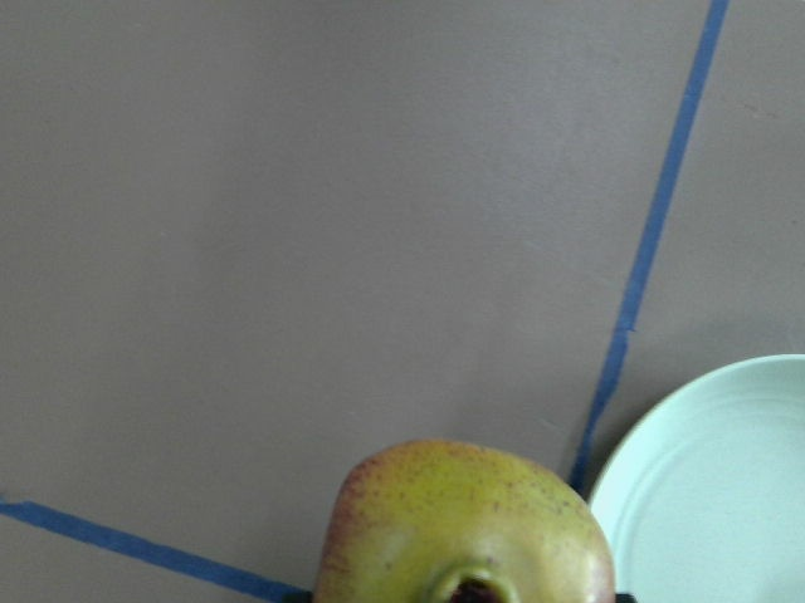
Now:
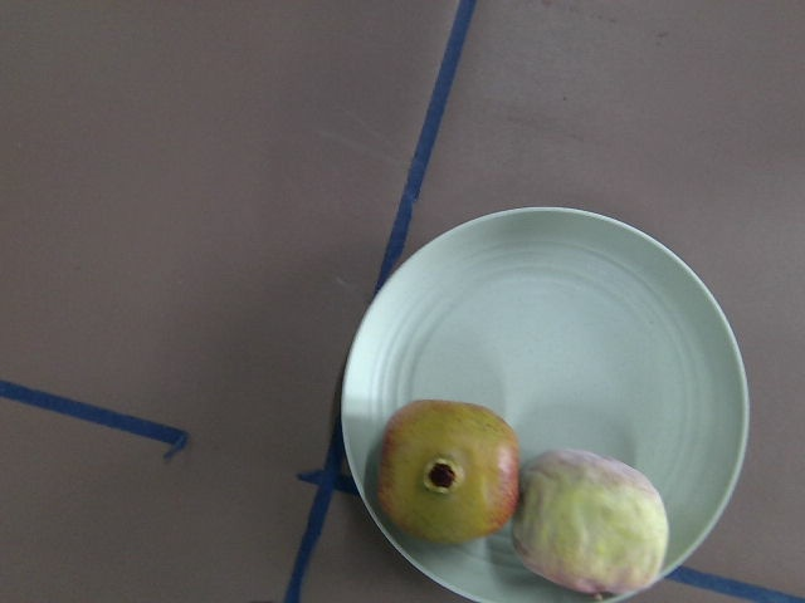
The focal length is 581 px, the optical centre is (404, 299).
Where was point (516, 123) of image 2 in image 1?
[743, 247]
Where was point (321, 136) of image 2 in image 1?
[525, 247]
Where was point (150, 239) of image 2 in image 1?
[319, 359]
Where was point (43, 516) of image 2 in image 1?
out of view
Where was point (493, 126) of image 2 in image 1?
[718, 248]
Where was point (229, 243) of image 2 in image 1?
[414, 368]
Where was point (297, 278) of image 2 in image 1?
[493, 415]
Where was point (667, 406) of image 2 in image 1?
out of view
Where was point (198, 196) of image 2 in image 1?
[378, 310]
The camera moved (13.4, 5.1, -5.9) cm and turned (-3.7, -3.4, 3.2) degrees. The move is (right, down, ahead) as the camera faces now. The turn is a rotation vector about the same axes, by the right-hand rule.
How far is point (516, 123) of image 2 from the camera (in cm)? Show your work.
Match in image 1: (743, 247)
Lens distortion: small
Without the rotation = (743, 247) rotated by (3.7, 3.4, -3.2) degrees = (790, 185)
Disparity in x = 790 - 516 = 274 px
Pixels from centre = 790 - 404 = 386 px
Depth = (focal length * move right - pixels from centre * move ahead) / disparity = (581 * 13.4 - 386 * (-5.9)) / 274 = (7785.4 - (-2277.4)) / 274 = 10062.8 / 274 = 36.7 cm
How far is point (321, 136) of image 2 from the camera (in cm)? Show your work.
Match in image 1: (525, 247)
Lens distortion: small
Without the rotation = (525, 247) rotated by (3.7, 3.4, -3.2) degrees = (558, 200)
Disparity in x = 558 - 321 = 237 px
Pixels from centre = 558 - 404 = 154 px
Depth = (focal length * move right - pixels from centre * move ahead) / disparity = (581 * 13.4 - 154 * (-5.9)) / 237 = (7785.4 - (-908.6)) / 237 = 8694 / 237 = 36.7 cm
